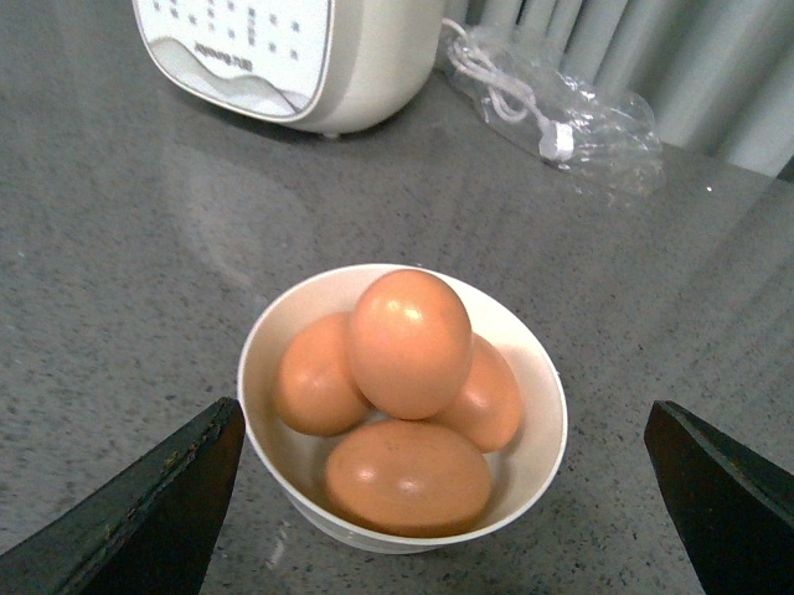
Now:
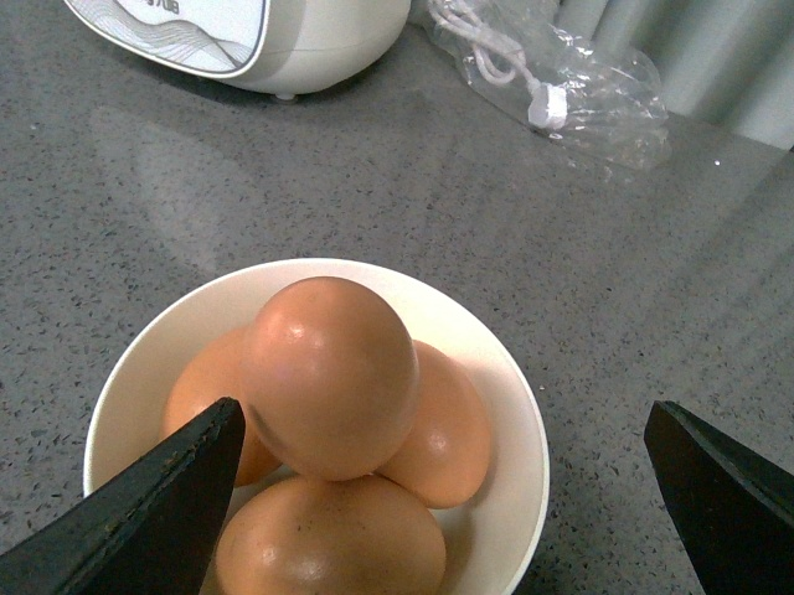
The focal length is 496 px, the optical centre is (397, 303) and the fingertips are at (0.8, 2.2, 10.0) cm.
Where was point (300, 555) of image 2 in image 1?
[392, 467]
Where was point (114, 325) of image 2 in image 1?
[215, 319]
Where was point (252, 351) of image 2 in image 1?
[359, 322]
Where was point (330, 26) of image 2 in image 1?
[374, 77]
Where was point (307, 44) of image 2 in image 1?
[354, 92]
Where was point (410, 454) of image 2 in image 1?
[463, 409]
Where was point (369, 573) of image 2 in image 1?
[440, 480]
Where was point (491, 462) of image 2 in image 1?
[522, 420]
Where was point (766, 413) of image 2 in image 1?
[747, 396]
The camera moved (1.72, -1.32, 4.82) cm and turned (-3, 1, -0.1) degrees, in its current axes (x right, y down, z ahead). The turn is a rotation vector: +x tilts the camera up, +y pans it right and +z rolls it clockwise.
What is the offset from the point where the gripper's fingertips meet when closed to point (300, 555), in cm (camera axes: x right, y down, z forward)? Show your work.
Match in image 1: (392, 467)
Lens distortion: small
Without the rotation = (392, 467) rotated by (3, -1, 0.1) degrees = (383, 439)
Shift in y = 439 - 555 = -116 px
Pixels from centre = 439 - 303 = 136 px
Depth = (focal length * move down - pixels from centre * move ahead) / shift = (496 * (-1.32) - 136 * 4.82) / (-116) = (-654.72 - 655.52) / (-116) = -1310.24 / (-116) = 11.3 cm
Right of the camera = (x - centre x) * depth / focal length = (300 - 397) * 11.3 / 496 = -2.2 cm
Down from the camera = (y - centre y) * depth / focal length = (555 - 303) * 11.3 / 496 = 5.7 cm
Offset = (right, down, depth) - fingertips = (-2.2, 5.7, 11.3) - (0.8, 2.2, 10.0) = (-3.0, 3.5, 1.3) cm
Would the fingertips close on that exact spot? no
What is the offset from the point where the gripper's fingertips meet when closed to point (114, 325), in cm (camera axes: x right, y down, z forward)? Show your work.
Match in image 1: (215, 319)
Lens distortion: small
Without the rotation = (215, 319) rotated by (3, -1, 0.1) degrees = (205, 293)
Shift in x = 205 - 114 = 91 px
Pixels from centre = 205 - 397 = -192 px
Depth = (focal length * move right - pixels from centre * move ahead) / shift = (496 * 1.72 - (-192) * 4.82) / 91 = (853.12 - (-925.44)) / 91 = 1778.56 / 91 = 19.5 cm
Right of the camera = (x - centre x) * depth / focal length = (114 - 397) * 19.5 / 496 = -11.1 cm
Down from the camera = (y - centre y) * depth / focal length = (325 - 303) * 19.5 / 496 = 0.9 cm
Offset = (right, down, depth) - fingertips = (-11.1, 0.9, 19.5) - (0.8, 2.2, 10.0) = (-11.9, -1.3, 9.5) cm
Would the fingertips close on that exact spot? no
